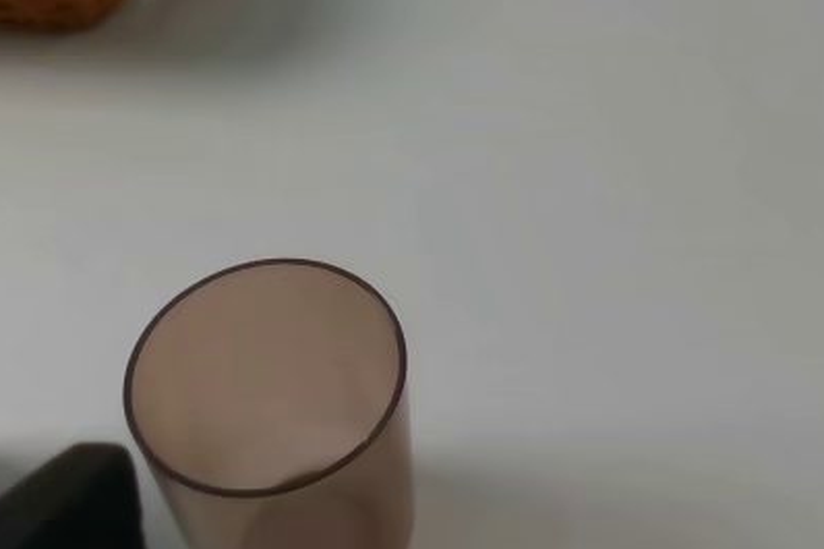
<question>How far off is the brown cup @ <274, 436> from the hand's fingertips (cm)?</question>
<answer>28.0</answer>
